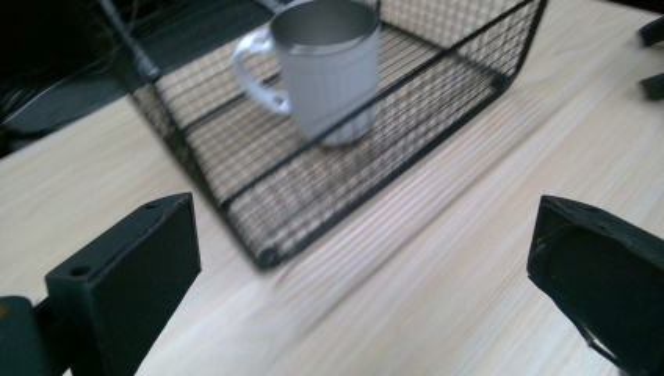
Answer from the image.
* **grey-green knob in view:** No
